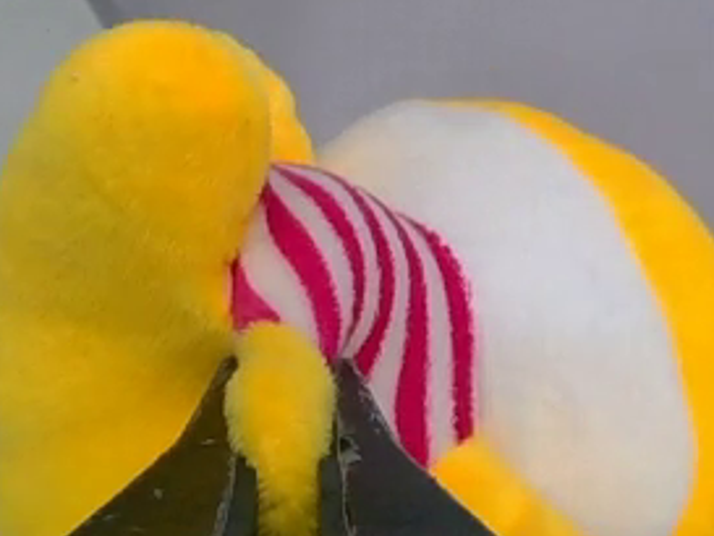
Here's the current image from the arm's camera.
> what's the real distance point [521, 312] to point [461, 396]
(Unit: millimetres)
Approx. 21 mm.
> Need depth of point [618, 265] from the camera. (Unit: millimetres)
Approx. 187 mm.
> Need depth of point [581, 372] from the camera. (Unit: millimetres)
Approx. 177 mm.
